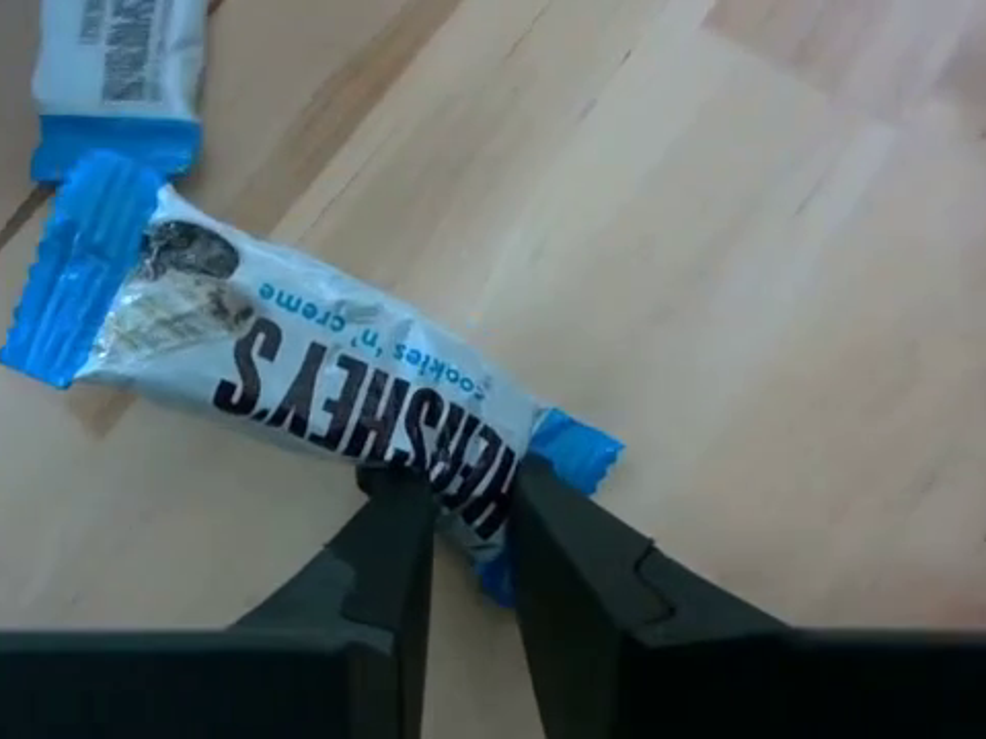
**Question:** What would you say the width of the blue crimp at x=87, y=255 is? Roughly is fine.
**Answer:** 0.01 m

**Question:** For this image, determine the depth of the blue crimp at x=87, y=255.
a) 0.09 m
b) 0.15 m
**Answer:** a)

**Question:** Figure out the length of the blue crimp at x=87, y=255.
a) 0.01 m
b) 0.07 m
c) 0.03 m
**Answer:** c)

